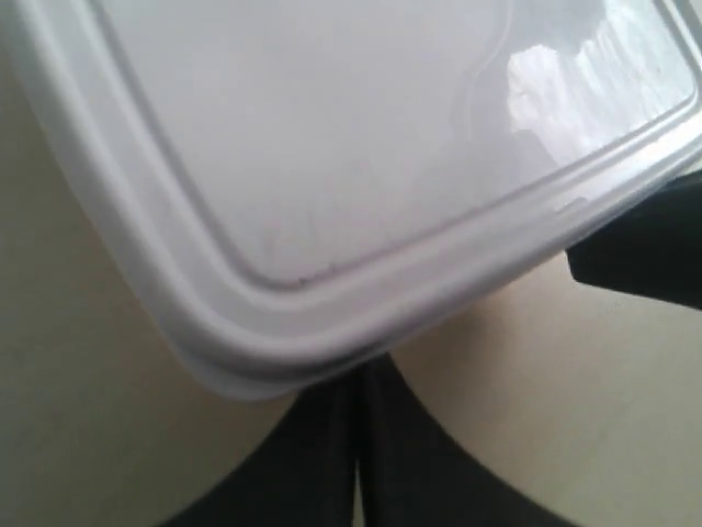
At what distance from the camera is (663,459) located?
197 millimetres

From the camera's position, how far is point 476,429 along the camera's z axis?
0.172 meters

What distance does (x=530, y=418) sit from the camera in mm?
181

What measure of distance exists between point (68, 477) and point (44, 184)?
0.241 feet

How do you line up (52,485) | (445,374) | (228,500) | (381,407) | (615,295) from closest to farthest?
(228,500) → (381,407) → (52,485) → (445,374) → (615,295)

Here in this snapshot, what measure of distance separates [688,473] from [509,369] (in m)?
0.084

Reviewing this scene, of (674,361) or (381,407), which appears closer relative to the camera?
(381,407)

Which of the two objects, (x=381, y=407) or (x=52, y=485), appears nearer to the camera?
(x=381, y=407)

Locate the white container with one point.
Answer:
(330, 142)

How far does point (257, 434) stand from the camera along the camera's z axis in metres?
0.147

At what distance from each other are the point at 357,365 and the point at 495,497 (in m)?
0.043

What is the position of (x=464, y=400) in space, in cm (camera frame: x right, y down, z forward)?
(3.7, 5.2, 17.4)

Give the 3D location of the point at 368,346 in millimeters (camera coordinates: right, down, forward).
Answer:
(4, 21, 105)

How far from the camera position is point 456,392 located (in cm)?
17.4

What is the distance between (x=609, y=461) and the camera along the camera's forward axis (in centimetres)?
18.8

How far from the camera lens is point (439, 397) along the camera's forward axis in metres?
0.171

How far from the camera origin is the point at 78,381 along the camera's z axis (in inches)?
5.26

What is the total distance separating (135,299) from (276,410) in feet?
0.160
